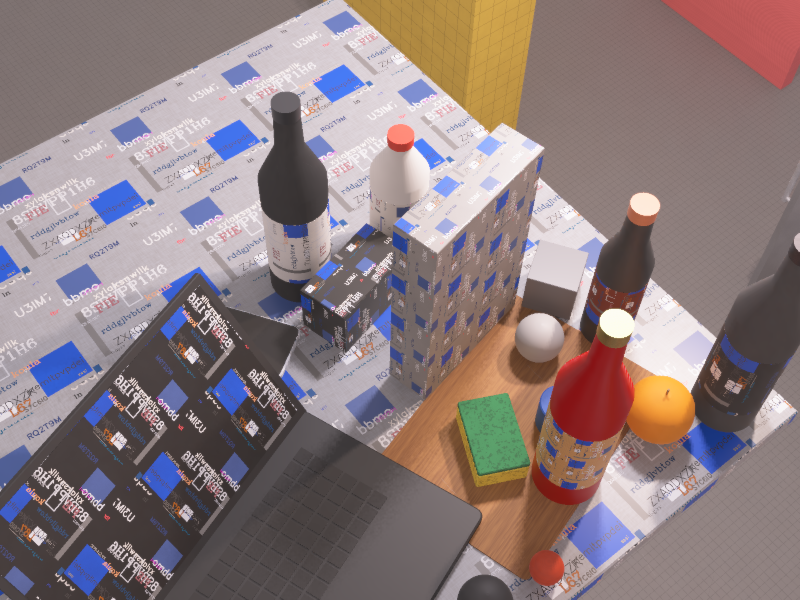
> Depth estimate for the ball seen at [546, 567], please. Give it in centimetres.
109.7 centimetres
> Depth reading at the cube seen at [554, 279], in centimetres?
126.5 centimetres
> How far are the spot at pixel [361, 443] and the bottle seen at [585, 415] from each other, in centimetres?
28.5 centimetres
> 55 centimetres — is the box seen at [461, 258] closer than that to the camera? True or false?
false
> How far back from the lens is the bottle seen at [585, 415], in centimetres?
101.6 centimetres
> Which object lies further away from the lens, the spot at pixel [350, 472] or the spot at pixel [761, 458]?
the spot at pixel [761, 458]
